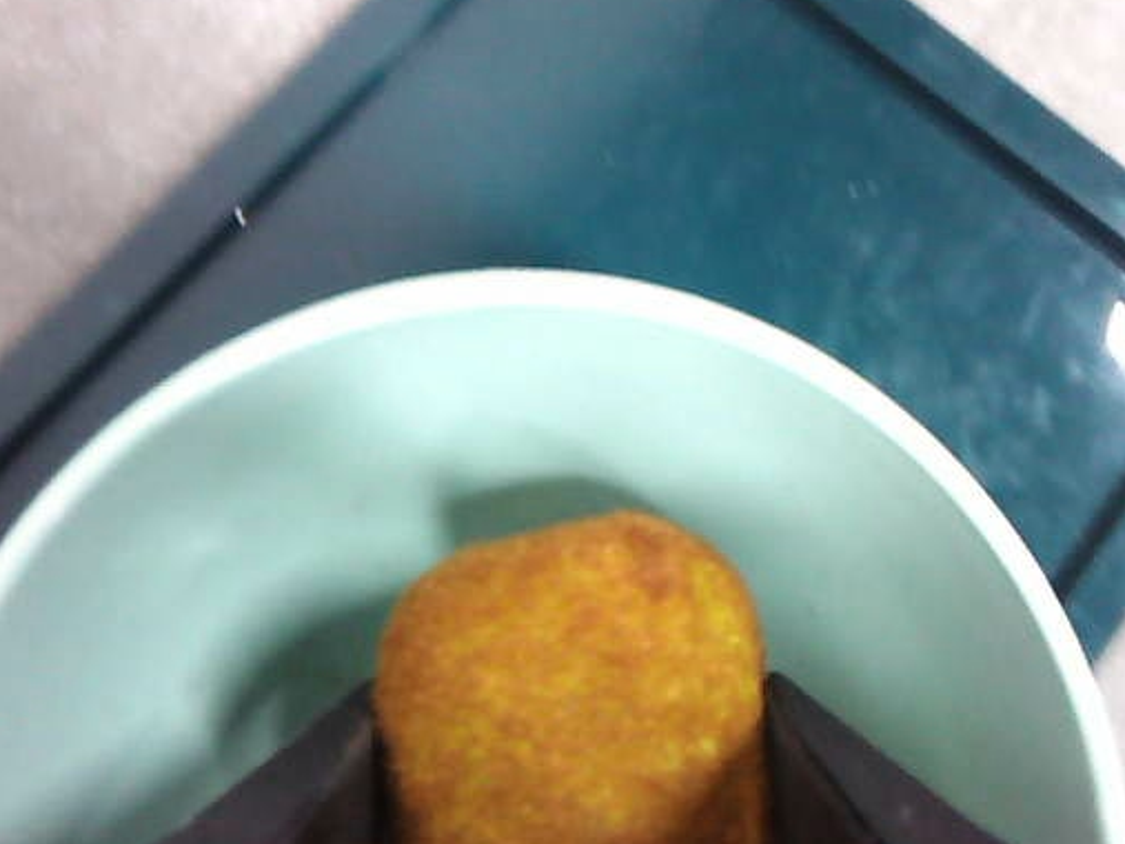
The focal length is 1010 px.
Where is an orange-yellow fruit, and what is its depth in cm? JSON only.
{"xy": [573, 751], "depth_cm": 9.9}
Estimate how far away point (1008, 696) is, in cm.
11.2
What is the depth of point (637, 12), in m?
0.181
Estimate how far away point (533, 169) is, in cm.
17.3
